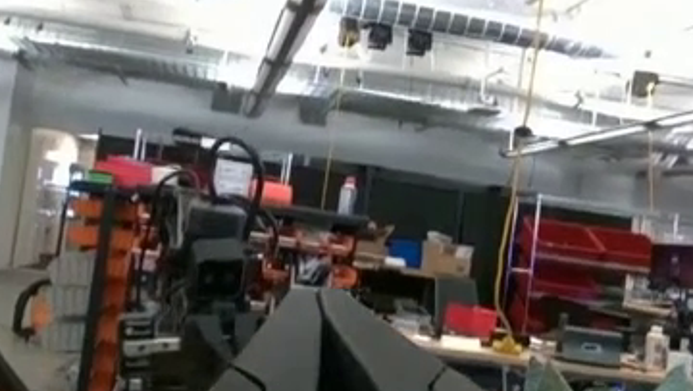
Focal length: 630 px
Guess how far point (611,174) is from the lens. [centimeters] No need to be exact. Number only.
511
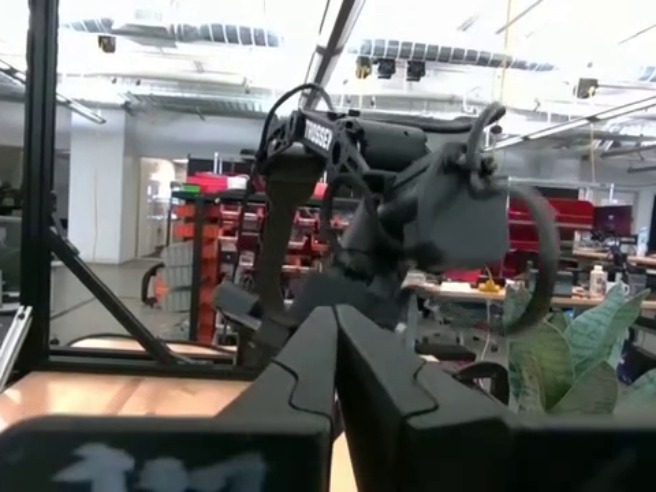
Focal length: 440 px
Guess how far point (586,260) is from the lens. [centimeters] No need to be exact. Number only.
331
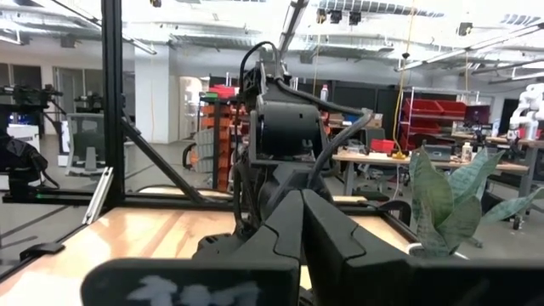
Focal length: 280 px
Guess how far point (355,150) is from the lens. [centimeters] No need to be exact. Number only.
261
